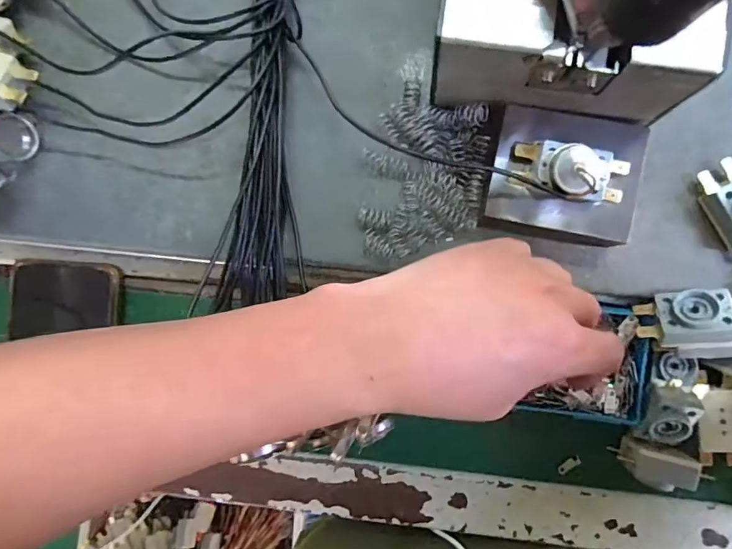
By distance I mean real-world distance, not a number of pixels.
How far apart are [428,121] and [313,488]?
0.832 ft

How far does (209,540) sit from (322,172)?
0.644 meters

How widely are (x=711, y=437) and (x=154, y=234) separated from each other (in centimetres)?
37.1

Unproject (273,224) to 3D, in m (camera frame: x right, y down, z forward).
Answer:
(-0.057, -0.030, 0.287)

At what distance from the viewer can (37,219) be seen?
314 millimetres

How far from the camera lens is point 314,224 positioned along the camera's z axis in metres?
0.292

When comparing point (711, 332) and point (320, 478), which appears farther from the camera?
point (320, 478)

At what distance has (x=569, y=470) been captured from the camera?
1.010ft

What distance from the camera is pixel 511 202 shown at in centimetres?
25.8

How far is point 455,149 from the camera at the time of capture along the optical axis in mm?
278

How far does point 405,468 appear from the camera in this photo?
31.8 centimetres

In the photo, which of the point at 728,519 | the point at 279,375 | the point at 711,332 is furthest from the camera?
the point at 728,519

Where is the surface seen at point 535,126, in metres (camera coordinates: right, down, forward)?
(0.095, -0.083, 0.258)

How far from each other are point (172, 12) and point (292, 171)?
0.407 ft

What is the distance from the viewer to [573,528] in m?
0.305

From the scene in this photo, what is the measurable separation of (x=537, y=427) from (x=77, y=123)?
1.205ft

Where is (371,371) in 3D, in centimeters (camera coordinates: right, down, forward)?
(0.2, 3.7, 17.8)

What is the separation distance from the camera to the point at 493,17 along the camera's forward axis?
207 millimetres

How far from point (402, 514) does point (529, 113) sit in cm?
26.7

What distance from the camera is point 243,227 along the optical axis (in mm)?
279

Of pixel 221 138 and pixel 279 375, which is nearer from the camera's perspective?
pixel 279 375

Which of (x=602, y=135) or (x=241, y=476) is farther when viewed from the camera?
(x=241, y=476)

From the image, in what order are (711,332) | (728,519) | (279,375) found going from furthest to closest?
(728,519), (711,332), (279,375)
